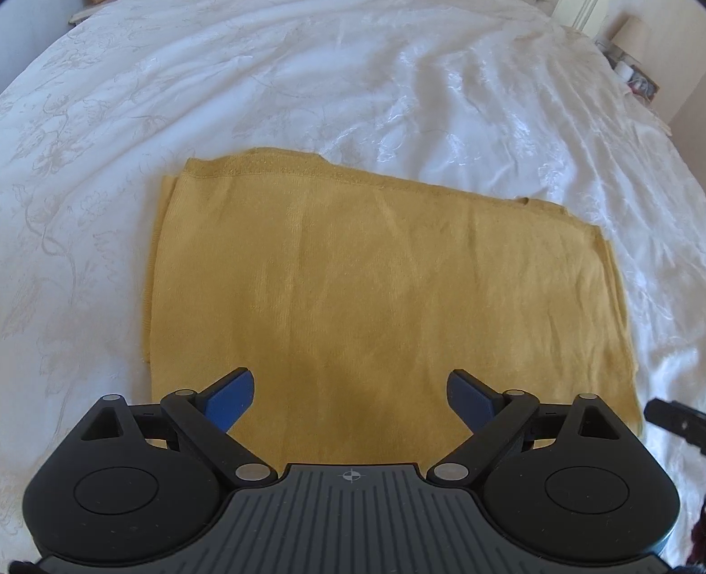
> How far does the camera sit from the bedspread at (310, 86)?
roughly 31.7 cm
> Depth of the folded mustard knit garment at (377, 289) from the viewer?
roughly 22.0 cm
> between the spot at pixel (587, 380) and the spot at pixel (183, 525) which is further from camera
the spot at pixel (587, 380)
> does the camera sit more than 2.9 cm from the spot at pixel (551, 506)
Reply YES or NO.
YES
